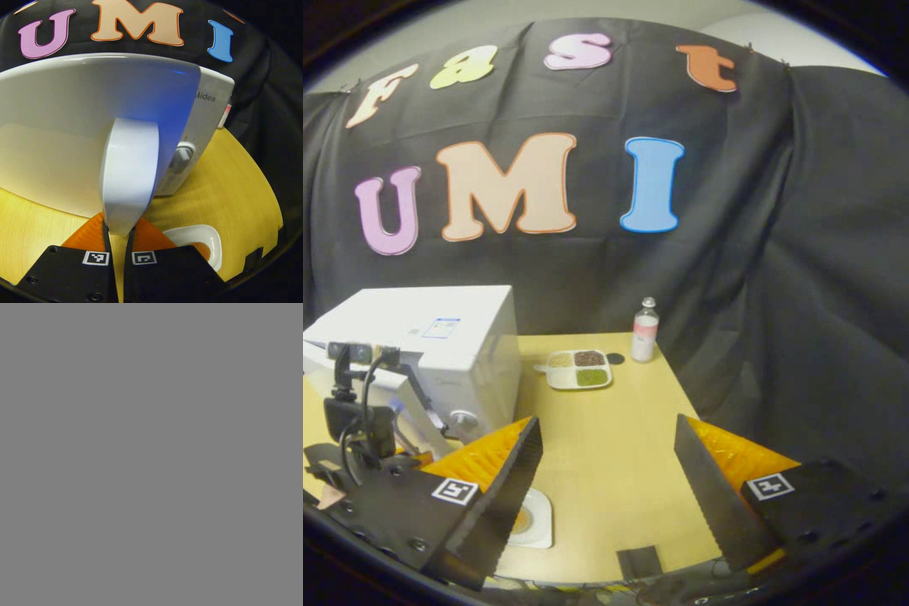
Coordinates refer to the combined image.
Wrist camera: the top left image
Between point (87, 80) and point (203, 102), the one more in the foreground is point (87, 80).
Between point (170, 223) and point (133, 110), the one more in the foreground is point (133, 110).
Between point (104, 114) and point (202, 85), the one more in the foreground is point (104, 114).
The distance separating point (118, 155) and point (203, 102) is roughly 0.11 metres.
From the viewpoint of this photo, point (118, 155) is 0.06 metres away.
